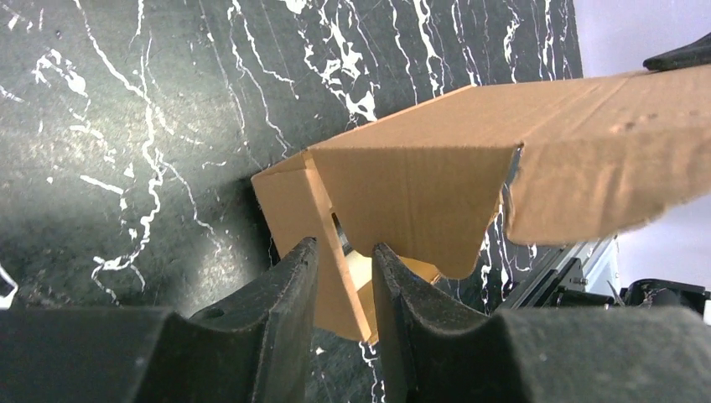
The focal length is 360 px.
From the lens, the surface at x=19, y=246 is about 144mm away.
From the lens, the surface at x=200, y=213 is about 191mm away.
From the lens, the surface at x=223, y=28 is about 199mm away.
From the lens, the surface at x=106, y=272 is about 163mm away.
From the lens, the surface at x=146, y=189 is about 174mm away.
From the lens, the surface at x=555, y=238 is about 97mm away.
